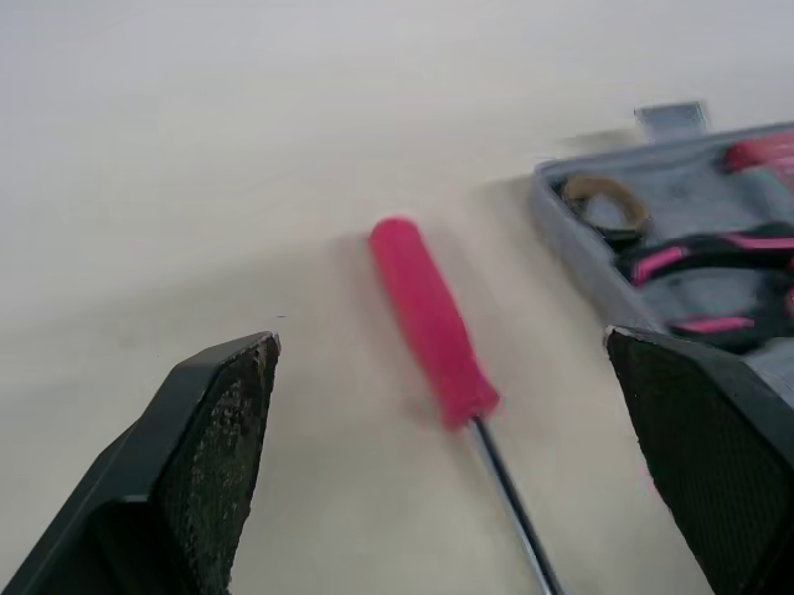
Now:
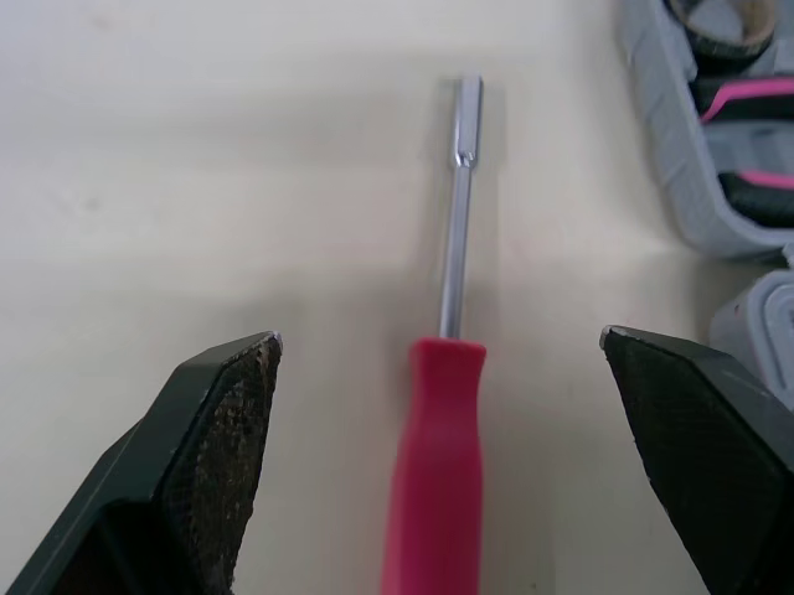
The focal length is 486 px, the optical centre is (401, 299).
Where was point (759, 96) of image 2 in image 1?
[662, 262]
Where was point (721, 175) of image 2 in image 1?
[670, 329]
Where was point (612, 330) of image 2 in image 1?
on the gripper
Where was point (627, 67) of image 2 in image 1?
[559, 260]
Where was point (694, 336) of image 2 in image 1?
hidden
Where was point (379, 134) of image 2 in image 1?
[402, 368]
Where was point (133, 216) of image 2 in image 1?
hidden
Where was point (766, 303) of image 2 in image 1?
hidden
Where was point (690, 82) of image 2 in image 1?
[613, 265]
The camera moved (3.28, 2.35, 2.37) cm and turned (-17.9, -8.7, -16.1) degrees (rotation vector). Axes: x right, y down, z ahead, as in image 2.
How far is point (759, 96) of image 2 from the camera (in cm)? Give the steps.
Same point in image 1: (662, 262)
Lens distortion: small
With the camera's turn undone = (662, 262) rotated by (17.9, 8.7, 16.1) degrees = (807, 190)
Disparity in y = 190 - 96 = 94 px
Pixels from centre = 190 - 299 = -109 px
Depth = (focal length * move down - pixels from centre * move ahead) / disparity = (486 * 2.35 - (-109) * 2.37) / 94 = (1142.1 - (-258.33)) / 94 = 1400.43 / 94 = 14.9 cm
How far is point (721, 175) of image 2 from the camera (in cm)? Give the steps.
Same point in image 1: (670, 329)
Lens distortion: small
With the camera's turn undone = (670, 329) rotated by (17.9, 8.7, 16.1) degrees = (778, 266)
Disparity in y = 266 - 175 = 91 px
Pixels from centre = 266 - 299 = -33 px
Depth = (focal length * move down - pixels from centre * move ahead) / disparity = (486 * 2.35 - (-33) * 2.37) / 91 = (1142.1 - (-78.21)) / 91 = 1220.31 / 91 = 13.4 cm
